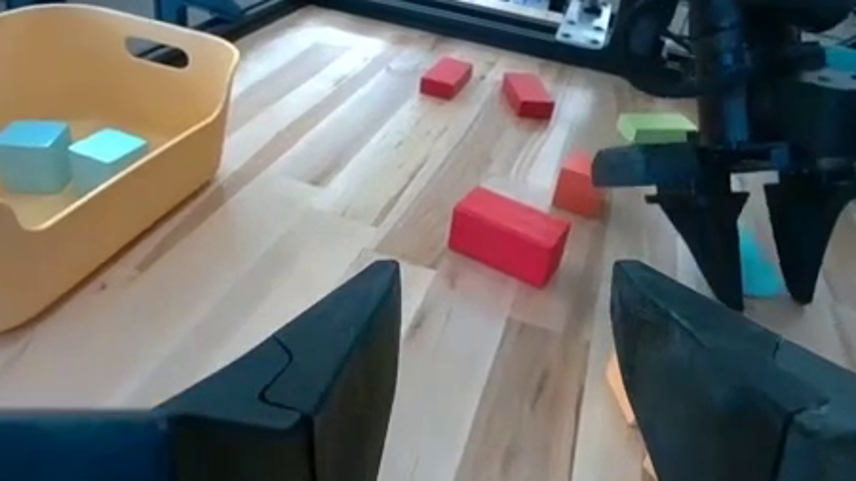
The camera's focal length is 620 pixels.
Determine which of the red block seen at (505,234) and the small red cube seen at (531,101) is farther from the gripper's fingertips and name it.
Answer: the small red cube
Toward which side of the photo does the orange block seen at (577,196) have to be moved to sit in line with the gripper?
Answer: left
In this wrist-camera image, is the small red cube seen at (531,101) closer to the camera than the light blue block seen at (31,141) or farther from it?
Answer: farther
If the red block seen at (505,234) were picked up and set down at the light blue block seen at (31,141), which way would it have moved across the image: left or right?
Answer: left
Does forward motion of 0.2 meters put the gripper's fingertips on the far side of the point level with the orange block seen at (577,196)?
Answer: no
